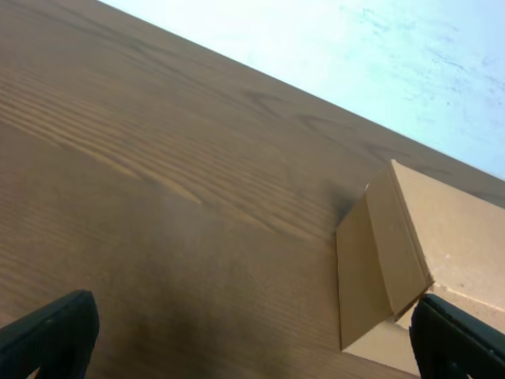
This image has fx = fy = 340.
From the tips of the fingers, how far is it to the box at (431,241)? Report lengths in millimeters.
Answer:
About 175 mm from the box at (431,241).
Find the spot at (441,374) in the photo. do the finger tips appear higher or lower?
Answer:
The finger tips are higher in the photo.
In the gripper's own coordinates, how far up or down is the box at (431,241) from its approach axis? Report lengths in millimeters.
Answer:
Go 56 mm down.
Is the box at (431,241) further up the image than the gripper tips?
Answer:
Yes.
